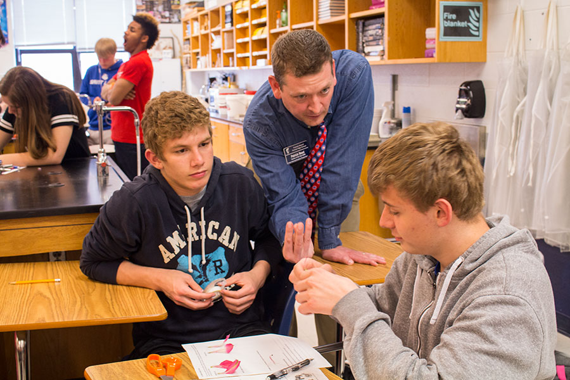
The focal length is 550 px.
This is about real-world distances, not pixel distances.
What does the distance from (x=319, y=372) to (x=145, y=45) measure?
134 inches

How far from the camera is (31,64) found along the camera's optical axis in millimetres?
8453

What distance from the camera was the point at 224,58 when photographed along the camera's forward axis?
7.05 metres

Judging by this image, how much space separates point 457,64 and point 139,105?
2211 mm

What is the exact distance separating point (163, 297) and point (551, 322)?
3.58ft

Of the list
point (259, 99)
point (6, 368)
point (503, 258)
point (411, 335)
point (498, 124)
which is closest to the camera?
point (503, 258)

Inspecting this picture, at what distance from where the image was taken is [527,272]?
3.02 feet

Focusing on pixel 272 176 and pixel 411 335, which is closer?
pixel 411 335

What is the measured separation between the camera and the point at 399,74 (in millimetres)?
3990

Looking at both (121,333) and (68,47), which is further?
(68,47)

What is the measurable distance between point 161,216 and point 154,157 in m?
0.19

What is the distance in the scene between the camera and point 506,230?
1.01 meters

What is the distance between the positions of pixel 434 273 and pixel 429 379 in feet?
0.88

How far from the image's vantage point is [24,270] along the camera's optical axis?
169 cm

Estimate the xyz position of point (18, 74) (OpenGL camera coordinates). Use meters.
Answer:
(-1.35, 0.59, -2.77)

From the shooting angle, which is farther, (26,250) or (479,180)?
(26,250)

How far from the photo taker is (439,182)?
0.97 meters

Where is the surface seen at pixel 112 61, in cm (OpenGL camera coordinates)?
(-168, 126, -533)

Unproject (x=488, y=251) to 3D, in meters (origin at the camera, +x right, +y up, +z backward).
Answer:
(0.37, -0.11, -0.98)

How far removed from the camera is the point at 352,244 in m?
1.89

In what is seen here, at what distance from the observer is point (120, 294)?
1.50 m

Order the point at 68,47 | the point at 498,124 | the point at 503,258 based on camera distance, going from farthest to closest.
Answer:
the point at 68,47
the point at 498,124
the point at 503,258

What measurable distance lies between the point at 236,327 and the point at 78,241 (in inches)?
30.1
